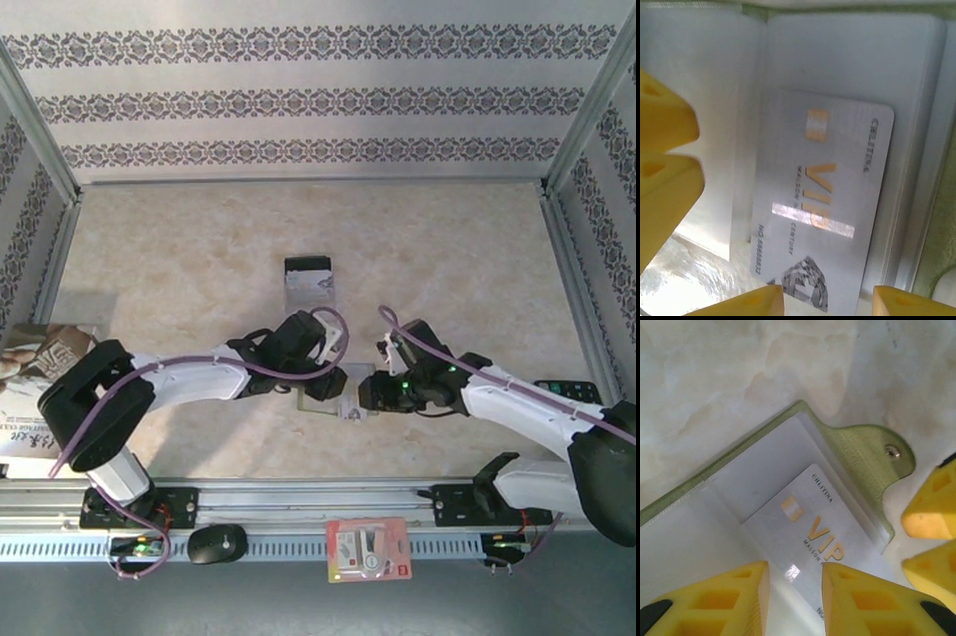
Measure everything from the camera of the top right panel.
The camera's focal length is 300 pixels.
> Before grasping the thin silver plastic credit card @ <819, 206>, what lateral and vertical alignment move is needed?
Left by 3 millimetres and up by 15 millimetres
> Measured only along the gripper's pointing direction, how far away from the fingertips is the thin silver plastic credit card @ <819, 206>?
33 millimetres
